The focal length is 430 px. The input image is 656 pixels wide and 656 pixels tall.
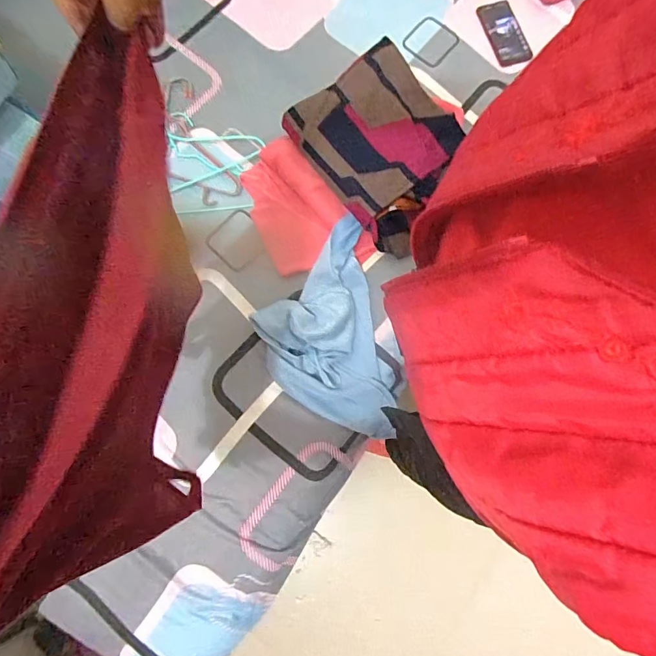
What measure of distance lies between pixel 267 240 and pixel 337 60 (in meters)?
0.50

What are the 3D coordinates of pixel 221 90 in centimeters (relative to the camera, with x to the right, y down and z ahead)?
(-23.0, -51.0, 93.7)

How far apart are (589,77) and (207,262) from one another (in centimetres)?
74.0

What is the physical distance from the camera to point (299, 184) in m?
0.84

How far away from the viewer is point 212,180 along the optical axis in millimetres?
864

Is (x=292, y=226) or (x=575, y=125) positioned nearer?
(x=575, y=125)

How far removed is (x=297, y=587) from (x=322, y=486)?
1.954 feet

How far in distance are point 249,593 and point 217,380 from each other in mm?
356

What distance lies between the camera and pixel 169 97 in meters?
0.90

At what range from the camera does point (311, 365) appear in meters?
0.76

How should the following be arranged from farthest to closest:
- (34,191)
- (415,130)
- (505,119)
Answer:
1. (415,130)
2. (34,191)
3. (505,119)

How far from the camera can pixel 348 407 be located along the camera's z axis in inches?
29.45

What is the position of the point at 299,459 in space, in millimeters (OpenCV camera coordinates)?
(-50, 229, 741)

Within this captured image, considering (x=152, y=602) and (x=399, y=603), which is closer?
(x=152, y=602)

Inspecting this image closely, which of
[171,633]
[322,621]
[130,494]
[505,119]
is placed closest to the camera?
[505,119]

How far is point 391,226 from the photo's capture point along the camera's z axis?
0.79m

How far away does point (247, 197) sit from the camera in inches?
33.67

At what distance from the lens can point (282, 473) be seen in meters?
0.73

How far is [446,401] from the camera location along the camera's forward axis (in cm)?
21.3

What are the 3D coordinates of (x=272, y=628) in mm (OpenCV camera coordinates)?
(-147, 800, 1127)

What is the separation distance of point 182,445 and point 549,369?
2.277 ft

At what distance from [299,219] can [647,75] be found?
696mm
